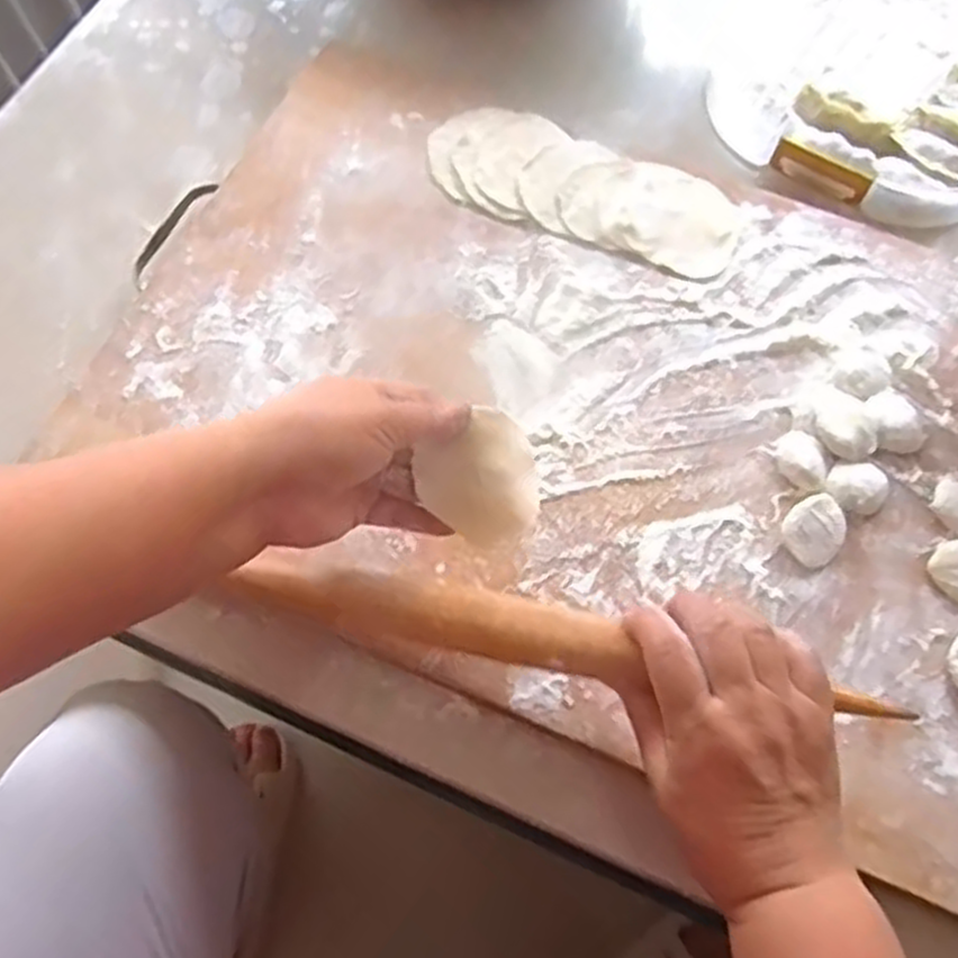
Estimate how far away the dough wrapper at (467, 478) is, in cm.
40.9
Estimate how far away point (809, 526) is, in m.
0.445
